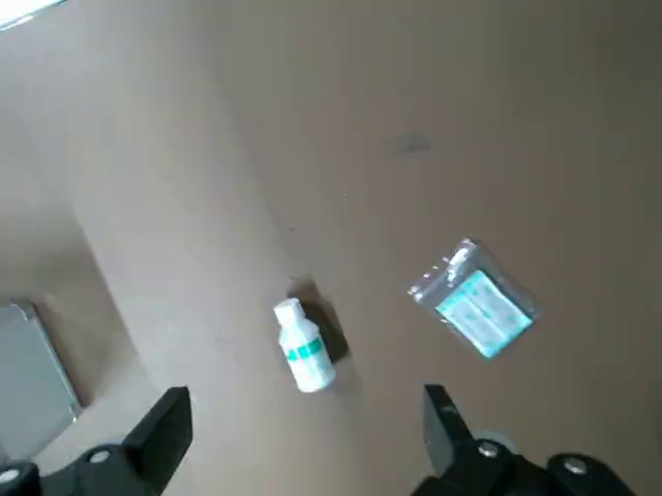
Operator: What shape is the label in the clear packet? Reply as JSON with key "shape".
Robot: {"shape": "rectangle"}
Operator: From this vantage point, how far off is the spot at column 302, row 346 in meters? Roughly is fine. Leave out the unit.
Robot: 0.43
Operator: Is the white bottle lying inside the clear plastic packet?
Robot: No, the bottle is apart from the packet.
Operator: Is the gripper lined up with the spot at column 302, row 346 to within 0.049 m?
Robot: No
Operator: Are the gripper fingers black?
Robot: Yes, they're black.
